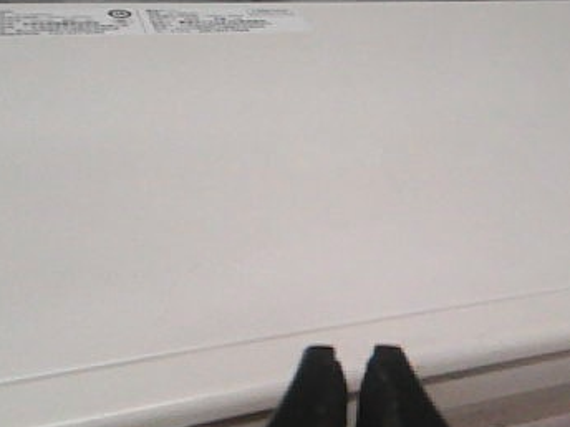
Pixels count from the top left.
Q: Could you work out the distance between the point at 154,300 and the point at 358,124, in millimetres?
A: 100
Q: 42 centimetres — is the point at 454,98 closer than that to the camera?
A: Yes
